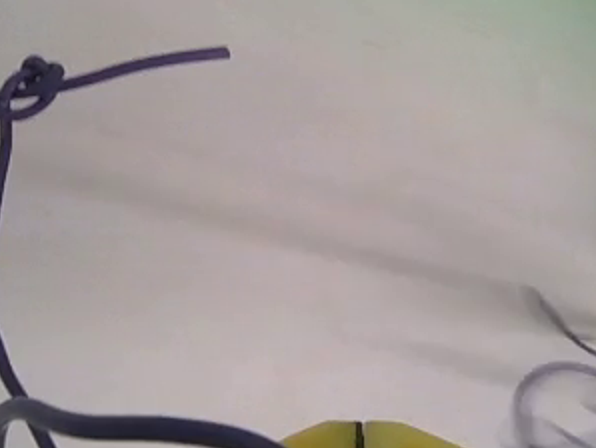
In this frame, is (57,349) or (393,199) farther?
(393,199)

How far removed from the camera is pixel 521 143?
0.979 ft

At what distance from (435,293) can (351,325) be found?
0.035 m

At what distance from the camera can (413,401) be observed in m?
0.260

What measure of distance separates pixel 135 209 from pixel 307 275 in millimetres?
57

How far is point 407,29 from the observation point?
281 mm

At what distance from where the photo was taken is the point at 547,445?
11.10 inches

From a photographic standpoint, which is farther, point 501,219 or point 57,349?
point 501,219

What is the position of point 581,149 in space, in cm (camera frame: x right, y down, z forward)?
(11.5, -3.1, 31.3)

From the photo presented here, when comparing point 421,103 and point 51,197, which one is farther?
point 421,103

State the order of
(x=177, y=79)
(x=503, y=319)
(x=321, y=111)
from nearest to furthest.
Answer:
(x=177, y=79) < (x=321, y=111) < (x=503, y=319)

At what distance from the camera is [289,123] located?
0.834ft

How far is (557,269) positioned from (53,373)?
0.185 meters

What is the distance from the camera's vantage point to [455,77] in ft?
0.944

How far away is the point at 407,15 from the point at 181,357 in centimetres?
14.6

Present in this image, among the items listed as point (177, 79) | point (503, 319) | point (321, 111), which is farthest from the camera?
point (503, 319)

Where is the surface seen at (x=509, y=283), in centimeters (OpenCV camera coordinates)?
(7.7, 2.1, 28.6)

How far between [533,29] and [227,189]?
152mm

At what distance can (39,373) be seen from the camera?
211mm

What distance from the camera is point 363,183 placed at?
0.863 ft

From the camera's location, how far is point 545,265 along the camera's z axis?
0.294 metres

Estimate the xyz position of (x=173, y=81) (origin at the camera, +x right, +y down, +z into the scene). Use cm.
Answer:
(-3.7, -4.3, 23.8)

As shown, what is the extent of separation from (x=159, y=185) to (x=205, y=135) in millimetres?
22
